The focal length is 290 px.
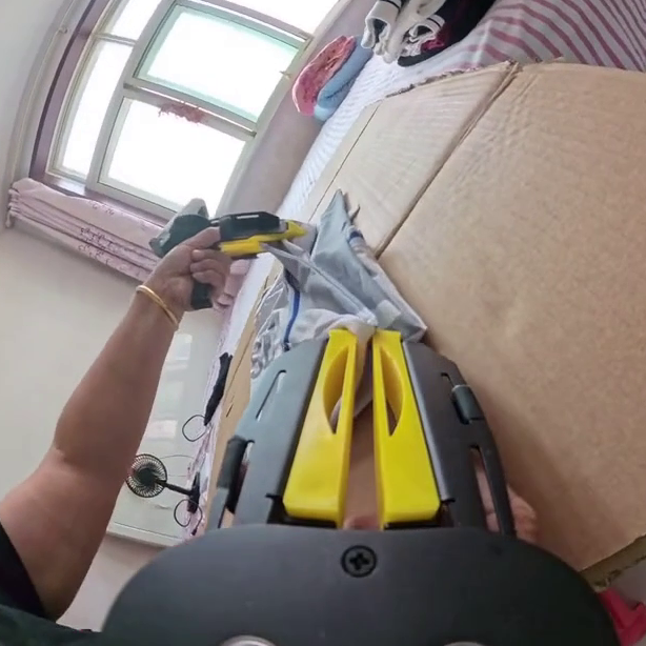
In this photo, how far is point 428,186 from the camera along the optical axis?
11.32 inches

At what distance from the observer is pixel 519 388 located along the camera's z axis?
0.441ft

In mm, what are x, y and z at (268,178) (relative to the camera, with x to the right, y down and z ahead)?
(-590, -1497, 2866)

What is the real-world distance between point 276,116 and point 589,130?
311.7cm

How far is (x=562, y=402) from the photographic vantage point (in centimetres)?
10.9

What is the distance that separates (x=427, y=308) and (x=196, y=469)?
5.913 ft

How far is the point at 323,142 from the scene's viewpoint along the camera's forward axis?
178.7 centimetres

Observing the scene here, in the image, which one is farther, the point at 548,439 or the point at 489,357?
the point at 489,357

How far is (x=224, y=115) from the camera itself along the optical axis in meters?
2.713

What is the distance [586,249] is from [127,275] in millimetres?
3844

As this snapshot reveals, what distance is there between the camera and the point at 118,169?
286.2cm

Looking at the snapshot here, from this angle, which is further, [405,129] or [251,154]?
[251,154]

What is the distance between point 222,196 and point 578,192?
365.5cm

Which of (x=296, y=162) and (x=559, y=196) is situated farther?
(x=296, y=162)

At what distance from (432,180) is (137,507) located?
2120 mm

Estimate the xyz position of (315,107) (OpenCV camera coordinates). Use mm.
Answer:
(-111, -1745, 2052)

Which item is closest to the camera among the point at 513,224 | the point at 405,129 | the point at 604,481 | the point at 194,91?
the point at 604,481

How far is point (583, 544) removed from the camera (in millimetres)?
71

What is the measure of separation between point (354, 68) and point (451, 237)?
2.471m

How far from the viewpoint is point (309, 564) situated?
0.042 metres

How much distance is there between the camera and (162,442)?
6.035ft

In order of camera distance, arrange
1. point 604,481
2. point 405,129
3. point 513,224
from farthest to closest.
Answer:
1. point 405,129
2. point 513,224
3. point 604,481

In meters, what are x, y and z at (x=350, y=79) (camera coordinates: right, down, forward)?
(0.156, -1.902, 1.852)
